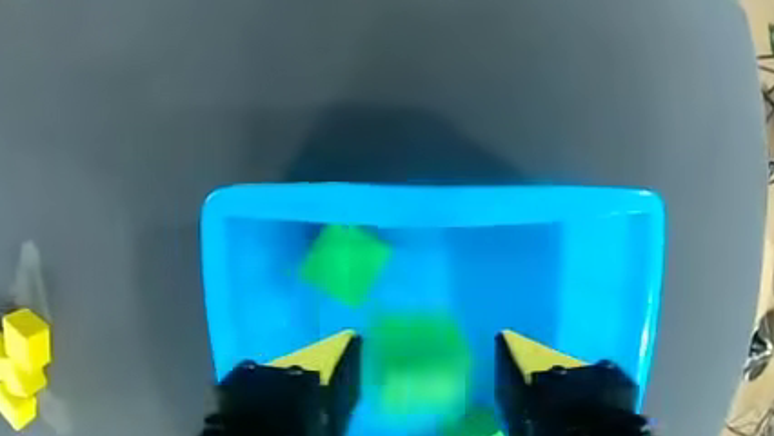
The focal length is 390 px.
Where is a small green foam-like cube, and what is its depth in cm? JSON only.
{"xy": [346, 260], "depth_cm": 16.6}
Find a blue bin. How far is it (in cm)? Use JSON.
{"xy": [551, 264], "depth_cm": 19.6}
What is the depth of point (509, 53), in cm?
19.5
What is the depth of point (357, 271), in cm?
16.9
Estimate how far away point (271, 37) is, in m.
0.171
